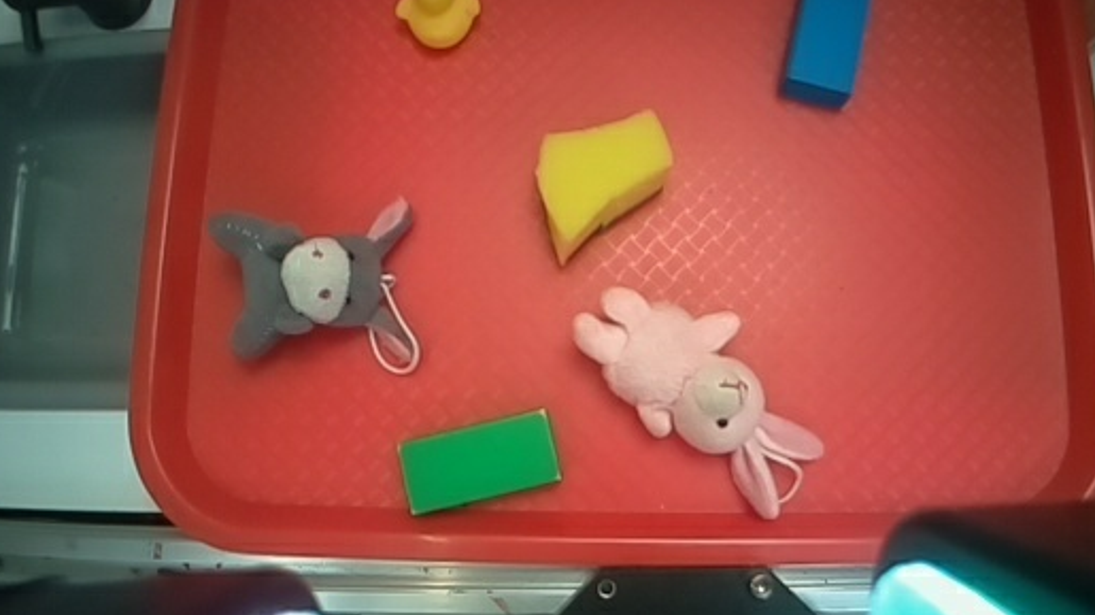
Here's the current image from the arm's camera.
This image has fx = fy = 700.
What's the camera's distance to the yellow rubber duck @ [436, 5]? Approx. 297 mm.
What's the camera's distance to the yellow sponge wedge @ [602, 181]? Approx. 274 mm.
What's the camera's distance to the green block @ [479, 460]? Approx. 274 mm.
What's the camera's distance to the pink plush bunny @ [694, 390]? Approx. 264 mm.
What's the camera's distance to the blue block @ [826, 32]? Approx. 302 mm.
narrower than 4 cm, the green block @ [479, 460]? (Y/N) Y.
